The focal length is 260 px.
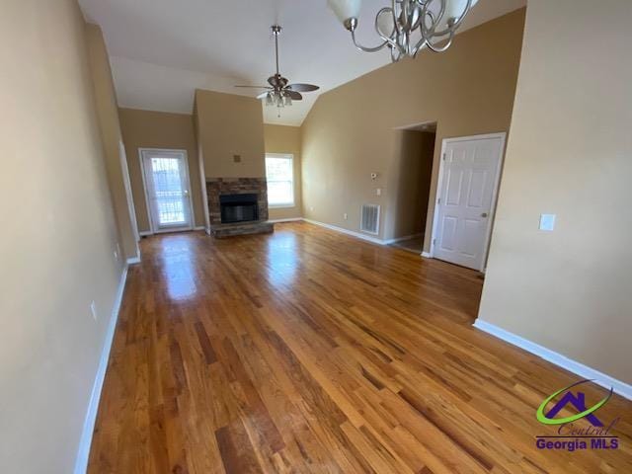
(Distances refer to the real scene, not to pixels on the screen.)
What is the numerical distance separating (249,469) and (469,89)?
186 inches

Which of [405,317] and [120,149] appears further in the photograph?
[120,149]

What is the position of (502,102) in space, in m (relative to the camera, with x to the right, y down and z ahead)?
(2.39, -1.73, 3.37)

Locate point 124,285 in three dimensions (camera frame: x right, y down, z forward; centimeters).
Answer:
(-254, 65, 349)

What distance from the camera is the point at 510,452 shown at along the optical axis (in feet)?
4.58

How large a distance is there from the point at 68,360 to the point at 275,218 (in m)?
6.82

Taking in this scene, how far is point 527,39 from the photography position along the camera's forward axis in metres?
1.93

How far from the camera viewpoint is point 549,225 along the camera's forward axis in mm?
1985

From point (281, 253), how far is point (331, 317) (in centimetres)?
241

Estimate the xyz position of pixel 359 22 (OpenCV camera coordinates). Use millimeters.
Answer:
(626, -3062, 3742)

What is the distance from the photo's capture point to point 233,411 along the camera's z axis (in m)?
1.63

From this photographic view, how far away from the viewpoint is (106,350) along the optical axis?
6.97 ft

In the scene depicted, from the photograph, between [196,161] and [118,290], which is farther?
[196,161]

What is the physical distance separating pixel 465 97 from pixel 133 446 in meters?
4.99

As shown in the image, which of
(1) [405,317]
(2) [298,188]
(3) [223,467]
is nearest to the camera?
(3) [223,467]

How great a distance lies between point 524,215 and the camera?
2.10m

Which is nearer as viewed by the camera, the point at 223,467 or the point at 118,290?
the point at 223,467

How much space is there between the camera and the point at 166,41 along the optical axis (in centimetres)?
417

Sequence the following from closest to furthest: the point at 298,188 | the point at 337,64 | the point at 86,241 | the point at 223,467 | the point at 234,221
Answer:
the point at 223,467 < the point at 86,241 < the point at 337,64 < the point at 234,221 < the point at 298,188

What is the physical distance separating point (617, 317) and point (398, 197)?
387 centimetres

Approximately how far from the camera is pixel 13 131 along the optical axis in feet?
3.82

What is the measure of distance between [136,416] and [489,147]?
15.2 feet

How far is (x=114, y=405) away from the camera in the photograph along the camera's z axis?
168cm
